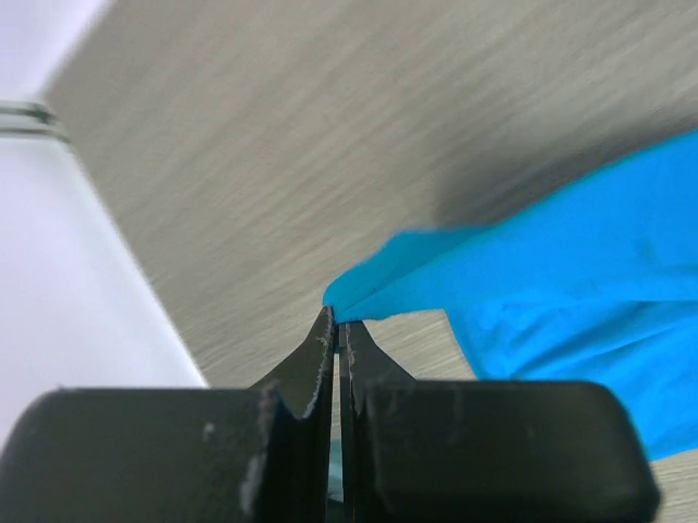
The range from the camera to point (518, 33) is 27 cm.
The estimated distance from point (525, 242) to point (287, 325) is 23 cm.
From the lens, point (287, 325) is about 39 cm away.
Point (521, 29) is at a depth of 27 cm.
A straight line from point (155, 278) to point (521, 29) would be 40 cm long.
